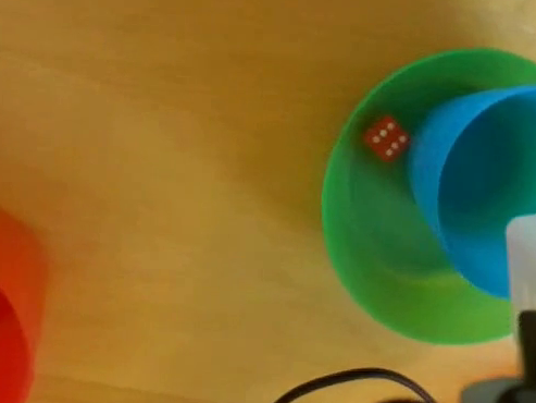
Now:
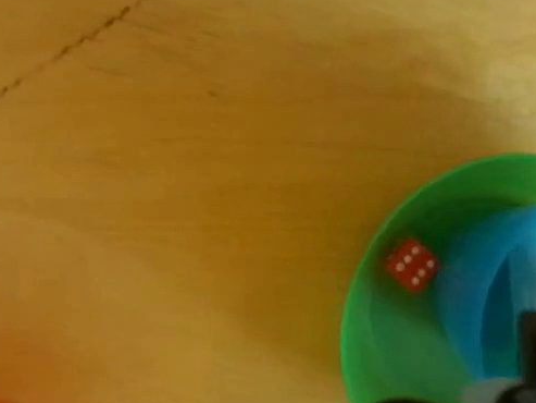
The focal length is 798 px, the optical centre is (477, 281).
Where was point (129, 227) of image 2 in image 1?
[144, 85]
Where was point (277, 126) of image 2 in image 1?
[276, 6]
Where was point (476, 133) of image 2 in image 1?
[451, 25]
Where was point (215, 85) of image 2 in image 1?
out of view
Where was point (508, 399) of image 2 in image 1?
on the gripper
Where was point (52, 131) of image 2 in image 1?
out of view
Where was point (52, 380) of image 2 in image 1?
[76, 213]
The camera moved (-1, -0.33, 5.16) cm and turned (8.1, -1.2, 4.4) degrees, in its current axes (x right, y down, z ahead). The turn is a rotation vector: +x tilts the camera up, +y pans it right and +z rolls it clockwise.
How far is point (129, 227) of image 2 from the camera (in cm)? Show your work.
Same point in image 1: (144, 85)
Lens distortion: small
Corrected for the turn = (144, 85) rotated by (-8.1, 1.2, -4.4) degrees = (161, 227)
Shift in x = 161 − 129 = 32 px
Pixels from centre = 161 − 477 = -316 px
Depth = (focal length × move right − pixels from centre × move ahead) ÷ shift = (798 × (-1) − (-316) × 5.16) ÷ 32 = (-798 − (-1630.56)) ÷ 32 = 832.56 ÷ 32 = 26.0 cm
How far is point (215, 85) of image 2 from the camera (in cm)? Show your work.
Same point in image 1: out of view, so can't triangulate
Estimated depth ≈ 26.6 cm
